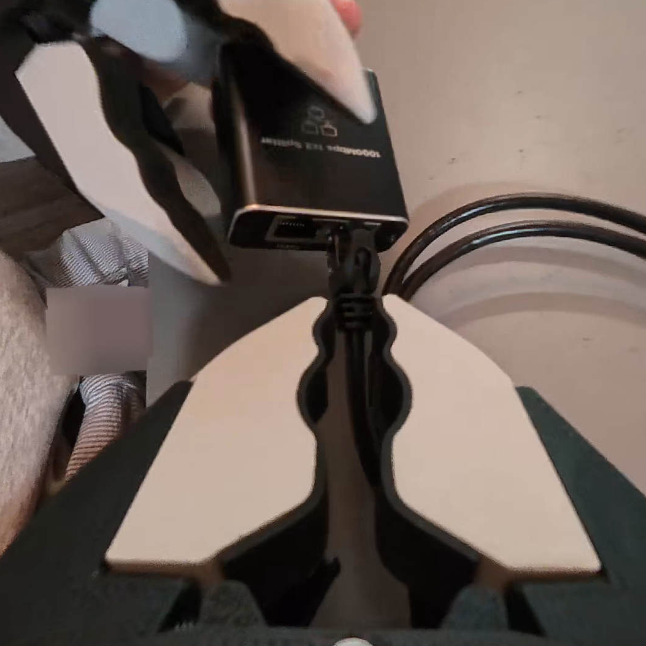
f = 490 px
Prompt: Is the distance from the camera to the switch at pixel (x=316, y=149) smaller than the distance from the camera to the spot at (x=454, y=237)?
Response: yes

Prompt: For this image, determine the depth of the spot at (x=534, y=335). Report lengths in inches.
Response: The spot at (x=534, y=335) sits about 7.0 in away.

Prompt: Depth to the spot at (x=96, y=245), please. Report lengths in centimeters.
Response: Depth: 39.3 cm.

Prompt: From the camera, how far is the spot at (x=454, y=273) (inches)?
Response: About 7.8 in from the camera.

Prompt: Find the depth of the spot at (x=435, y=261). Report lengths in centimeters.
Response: Depth: 19.4 cm.

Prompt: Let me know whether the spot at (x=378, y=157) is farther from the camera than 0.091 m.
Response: yes

